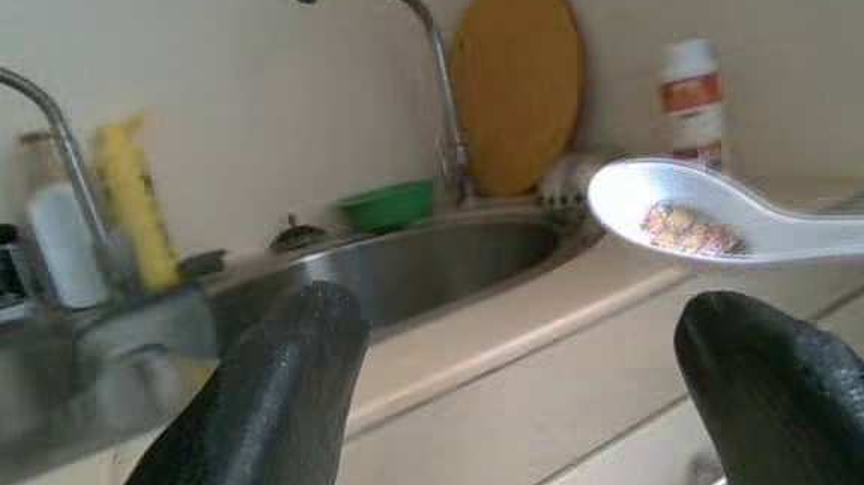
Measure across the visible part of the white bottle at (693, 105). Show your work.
True size: about 4.9 cm
Edge pixels: (664, 109), (724, 102)
Size in the image = sqrt((724 - 664)^2 + (109 - 102)^2) = 60 px
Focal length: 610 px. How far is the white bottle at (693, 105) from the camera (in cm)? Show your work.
Depth = focal length * true size / size in the image = 610 * 4.9 / 60 = 49.8 cm
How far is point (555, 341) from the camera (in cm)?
31.8
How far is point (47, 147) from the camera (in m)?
0.634
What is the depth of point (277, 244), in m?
0.780
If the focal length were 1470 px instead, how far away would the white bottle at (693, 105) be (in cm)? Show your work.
Depth = focal length * true size / size in the image = 1470 * 4.9 / 60 = 120.1 cm
